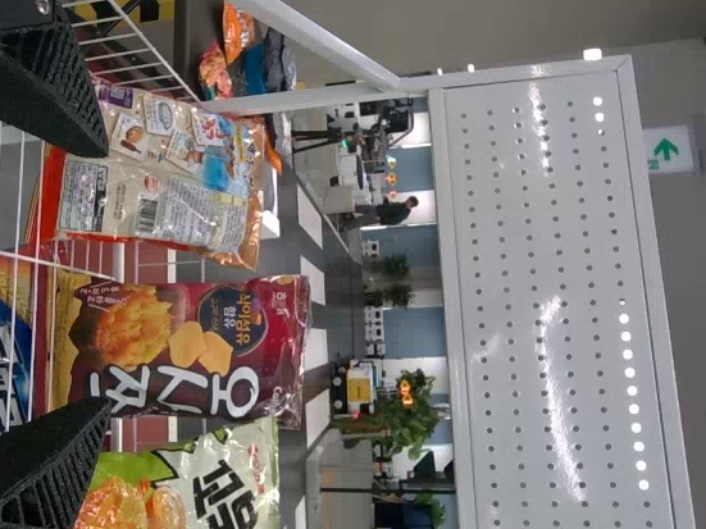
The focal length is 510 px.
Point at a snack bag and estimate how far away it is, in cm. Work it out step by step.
Pixel: (168, 349)
Edge pixels: (55, 335), (302, 352)
Apparent span = sqrt((302 - 55)^2 + (352 - 335)^2) = 248 px
True span ≈ 22.7 cm
Depth = focal length * true span / apparent span = 510 * 22.7 / 248 = 46.7 cm
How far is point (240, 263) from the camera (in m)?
0.520
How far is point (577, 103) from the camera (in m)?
0.472
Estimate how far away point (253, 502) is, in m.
0.455
